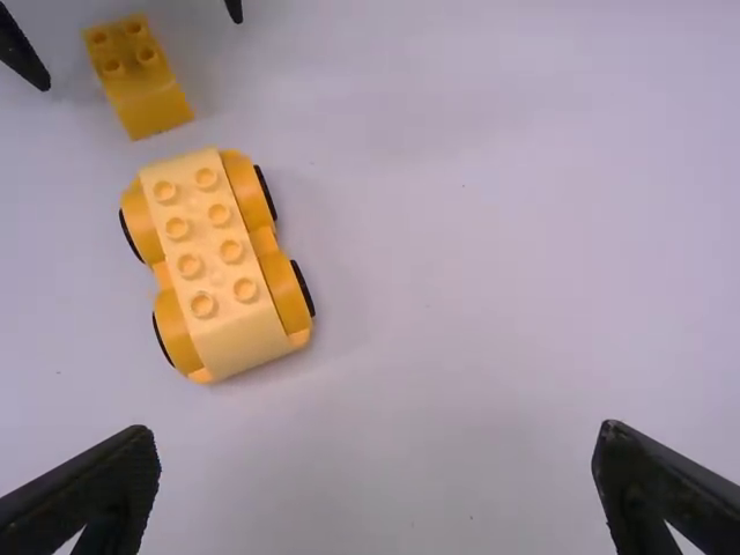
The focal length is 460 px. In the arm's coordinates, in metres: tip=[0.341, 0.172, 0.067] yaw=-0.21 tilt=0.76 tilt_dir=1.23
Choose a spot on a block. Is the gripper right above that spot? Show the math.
Block: pixel (145, 95)
Going straight down, the gripper lands at: (345, 435)
Error right in the image ≈ -0.096 m
Error up in the image ≈ 0.149 m
Image right, in the arm's axes = (cos(yaw), sin(yaw)) = (cos(-0.21), sin(-0.21)) = (0.978, -0.208)
Image up, in the arm's axes = (-sin(yaw), cos(yaw)) = (0.208, 0.978)
Move = error right × image right + error up × image up = -0.096 × (0.978, -0.208) + 0.149 × (0.208, 0.978) = (-0.063, 0.166) m
Goal = tip + move = (0.341, 0.172) + (-0.063, 0.166) = (0.278, 0.338) m
Length of the move = √((-0.063)² + 0.166²) = 0.178 m
Lined up (within 0.02 m)? 0.178 ≥ 0.02, so no
